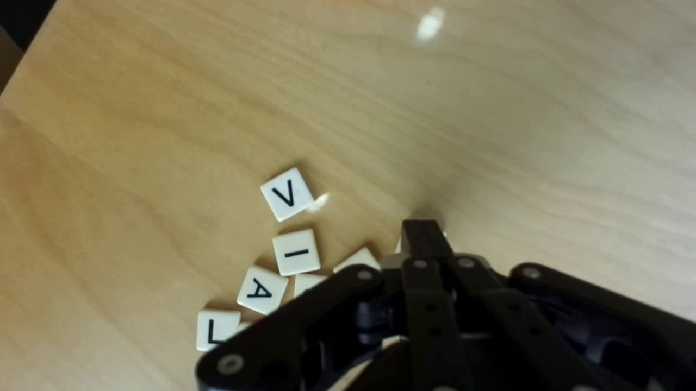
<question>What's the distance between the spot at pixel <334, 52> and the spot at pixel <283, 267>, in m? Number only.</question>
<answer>0.099</answer>
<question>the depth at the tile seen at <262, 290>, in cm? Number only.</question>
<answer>17.8</answer>
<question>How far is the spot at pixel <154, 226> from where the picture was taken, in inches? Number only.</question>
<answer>7.3</answer>
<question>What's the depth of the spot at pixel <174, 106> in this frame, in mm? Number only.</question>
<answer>182</answer>
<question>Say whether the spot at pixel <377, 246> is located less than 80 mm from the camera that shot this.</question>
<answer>No.</answer>
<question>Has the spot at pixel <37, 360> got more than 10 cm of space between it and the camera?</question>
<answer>Yes.</answer>
